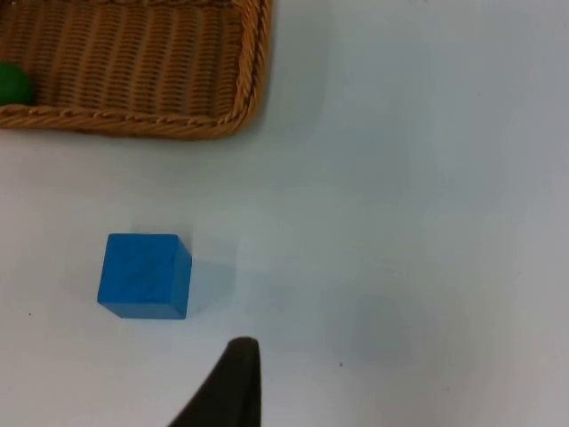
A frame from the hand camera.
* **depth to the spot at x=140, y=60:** 48 centimeters
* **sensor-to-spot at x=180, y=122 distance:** 40 centimeters
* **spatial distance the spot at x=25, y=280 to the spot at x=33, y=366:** 7 centimeters
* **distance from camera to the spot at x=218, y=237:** 43 centimeters
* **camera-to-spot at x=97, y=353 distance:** 40 centimeters
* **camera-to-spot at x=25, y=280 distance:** 42 centimeters
